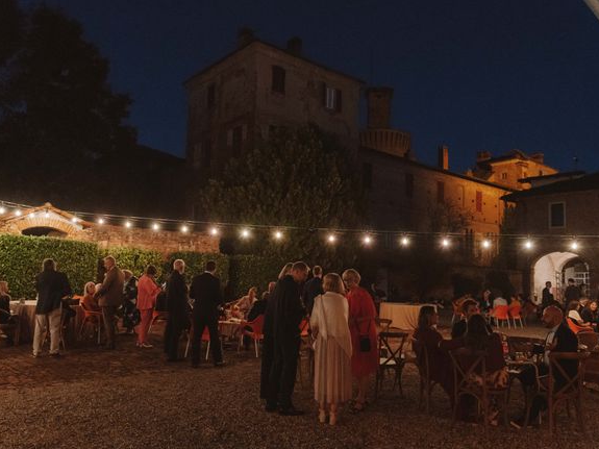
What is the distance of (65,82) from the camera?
81.7 feet

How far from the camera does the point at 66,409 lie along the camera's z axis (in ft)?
18.3

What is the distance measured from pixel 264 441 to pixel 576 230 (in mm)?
22876

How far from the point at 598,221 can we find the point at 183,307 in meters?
20.8

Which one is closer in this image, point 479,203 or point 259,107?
point 259,107

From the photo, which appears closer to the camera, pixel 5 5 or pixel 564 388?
pixel 564 388

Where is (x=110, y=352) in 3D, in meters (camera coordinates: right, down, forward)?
(-3.36, 2.28, 9.31)

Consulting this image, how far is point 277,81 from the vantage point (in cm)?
2355

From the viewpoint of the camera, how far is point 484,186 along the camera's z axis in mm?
33667

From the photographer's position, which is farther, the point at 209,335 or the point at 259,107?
the point at 259,107

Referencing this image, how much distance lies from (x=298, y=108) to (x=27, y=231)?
13208 mm

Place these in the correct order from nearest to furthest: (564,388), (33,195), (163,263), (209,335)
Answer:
(564,388)
(209,335)
(163,263)
(33,195)

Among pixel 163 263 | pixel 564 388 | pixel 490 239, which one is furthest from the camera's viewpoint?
pixel 490 239

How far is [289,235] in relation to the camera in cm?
1830

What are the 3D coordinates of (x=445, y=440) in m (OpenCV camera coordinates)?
(1.38, 2.03, 4.85)

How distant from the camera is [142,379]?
7.19 metres

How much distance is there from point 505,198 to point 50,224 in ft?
68.7

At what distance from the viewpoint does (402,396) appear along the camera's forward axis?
6.71 m

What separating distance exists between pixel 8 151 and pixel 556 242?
24.6 metres

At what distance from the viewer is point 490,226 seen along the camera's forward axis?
33528 millimetres

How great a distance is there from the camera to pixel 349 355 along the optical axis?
5326 millimetres

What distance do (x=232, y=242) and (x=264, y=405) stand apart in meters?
14.5

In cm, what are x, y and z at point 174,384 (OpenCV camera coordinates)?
(-166, 213, 690)
